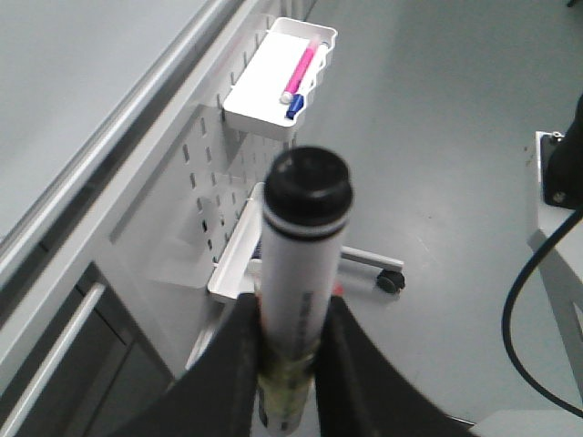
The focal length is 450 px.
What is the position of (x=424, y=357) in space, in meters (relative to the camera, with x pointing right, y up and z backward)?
(0.299, -0.354, -1.019)

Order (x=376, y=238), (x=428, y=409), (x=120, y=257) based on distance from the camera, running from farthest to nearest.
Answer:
(x=376, y=238) > (x=120, y=257) > (x=428, y=409)

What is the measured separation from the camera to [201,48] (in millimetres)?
422

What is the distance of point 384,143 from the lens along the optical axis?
4.685 ft

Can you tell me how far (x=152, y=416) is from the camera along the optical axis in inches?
2.53

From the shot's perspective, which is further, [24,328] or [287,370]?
[24,328]

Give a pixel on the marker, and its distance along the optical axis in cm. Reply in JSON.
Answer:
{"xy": [301, 256], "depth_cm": 7.5}

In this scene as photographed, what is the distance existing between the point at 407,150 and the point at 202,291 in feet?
3.230

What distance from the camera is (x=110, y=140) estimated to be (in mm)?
300

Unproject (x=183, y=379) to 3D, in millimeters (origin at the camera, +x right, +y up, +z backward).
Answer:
(-18, -30, -75)

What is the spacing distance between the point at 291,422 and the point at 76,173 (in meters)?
0.213

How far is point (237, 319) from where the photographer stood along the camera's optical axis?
0.318 ft

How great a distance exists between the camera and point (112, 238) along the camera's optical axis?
1.120 feet

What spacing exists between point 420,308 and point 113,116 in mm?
950

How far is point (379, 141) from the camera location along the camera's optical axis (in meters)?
1.434

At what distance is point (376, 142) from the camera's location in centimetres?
143.1

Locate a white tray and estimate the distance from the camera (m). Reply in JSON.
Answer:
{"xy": [278, 76], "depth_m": 0.563}

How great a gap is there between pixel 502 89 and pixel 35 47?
5.382ft

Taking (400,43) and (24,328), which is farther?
(400,43)
